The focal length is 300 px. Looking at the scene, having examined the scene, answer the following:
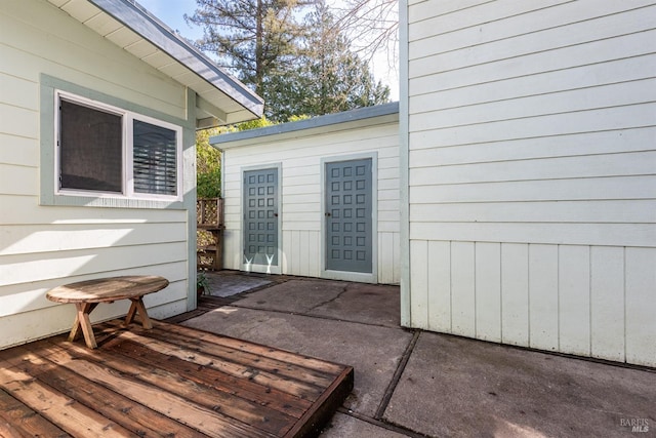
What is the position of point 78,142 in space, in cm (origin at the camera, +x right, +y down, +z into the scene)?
(-198, -61, 235)

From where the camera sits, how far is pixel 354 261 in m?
4.89

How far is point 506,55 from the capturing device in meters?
2.39

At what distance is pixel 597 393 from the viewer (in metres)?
1.72

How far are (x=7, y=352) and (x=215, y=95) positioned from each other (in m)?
2.73

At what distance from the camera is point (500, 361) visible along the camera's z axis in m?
2.11

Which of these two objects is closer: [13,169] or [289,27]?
[13,169]

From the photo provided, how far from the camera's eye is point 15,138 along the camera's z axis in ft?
6.63

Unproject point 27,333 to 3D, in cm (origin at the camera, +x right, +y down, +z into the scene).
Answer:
(-211, 80, 207)

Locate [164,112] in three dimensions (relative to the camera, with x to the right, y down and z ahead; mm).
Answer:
(-1629, -1062, 2947)

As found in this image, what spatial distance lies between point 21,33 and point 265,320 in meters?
2.89

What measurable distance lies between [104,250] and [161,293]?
689 mm

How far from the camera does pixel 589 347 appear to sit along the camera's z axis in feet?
7.11

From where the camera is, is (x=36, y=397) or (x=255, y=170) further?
(x=255, y=170)

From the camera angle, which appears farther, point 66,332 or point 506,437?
point 66,332

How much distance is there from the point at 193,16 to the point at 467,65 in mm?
10899

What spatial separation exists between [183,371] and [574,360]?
265 centimetres

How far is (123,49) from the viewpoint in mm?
2627

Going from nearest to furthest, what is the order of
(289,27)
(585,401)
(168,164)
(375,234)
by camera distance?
(585,401)
(168,164)
(375,234)
(289,27)

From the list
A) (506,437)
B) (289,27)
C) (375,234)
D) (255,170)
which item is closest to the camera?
(506,437)

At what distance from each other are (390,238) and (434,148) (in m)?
2.12

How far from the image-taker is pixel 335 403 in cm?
156

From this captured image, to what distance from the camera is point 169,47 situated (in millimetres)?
2508
